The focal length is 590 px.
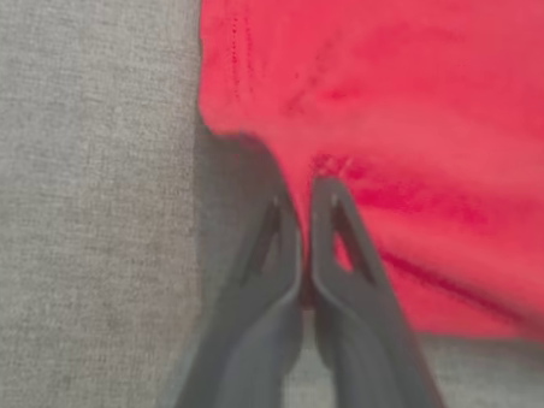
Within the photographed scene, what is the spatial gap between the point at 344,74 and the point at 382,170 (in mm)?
42

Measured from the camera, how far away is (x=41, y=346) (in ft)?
0.52

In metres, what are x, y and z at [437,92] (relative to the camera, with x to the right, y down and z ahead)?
(0.062, -0.042, 0.213)

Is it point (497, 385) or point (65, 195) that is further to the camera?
point (497, 385)

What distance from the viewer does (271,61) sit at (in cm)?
19.8

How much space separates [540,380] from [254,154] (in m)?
0.12

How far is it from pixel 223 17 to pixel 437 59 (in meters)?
0.08

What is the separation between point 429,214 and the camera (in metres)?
0.19

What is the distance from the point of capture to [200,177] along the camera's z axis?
0.18m

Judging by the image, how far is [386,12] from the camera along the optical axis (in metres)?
0.22

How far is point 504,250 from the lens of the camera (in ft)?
0.63

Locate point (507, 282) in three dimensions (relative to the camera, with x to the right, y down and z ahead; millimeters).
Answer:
(72, 24, 177)

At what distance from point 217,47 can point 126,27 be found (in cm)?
2.9

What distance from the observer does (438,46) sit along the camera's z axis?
22.0cm

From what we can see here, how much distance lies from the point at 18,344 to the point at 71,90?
73mm

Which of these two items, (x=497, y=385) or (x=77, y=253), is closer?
(x=77, y=253)

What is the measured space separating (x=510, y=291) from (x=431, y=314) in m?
0.03

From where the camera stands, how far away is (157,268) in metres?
0.17

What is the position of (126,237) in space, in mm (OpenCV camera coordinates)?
(-40, 9, 169)

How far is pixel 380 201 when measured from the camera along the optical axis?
0.605ft
